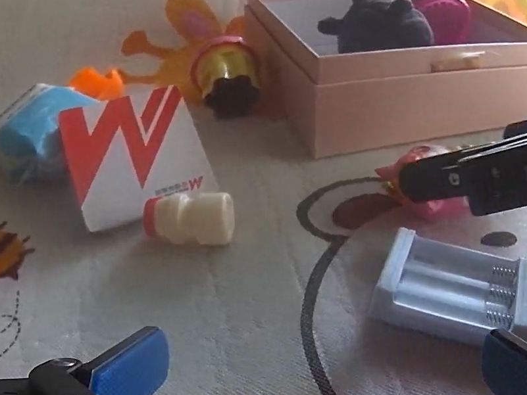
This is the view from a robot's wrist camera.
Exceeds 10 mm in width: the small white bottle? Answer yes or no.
Yes
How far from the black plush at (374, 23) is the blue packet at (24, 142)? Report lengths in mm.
273
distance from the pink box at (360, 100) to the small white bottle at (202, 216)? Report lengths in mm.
125
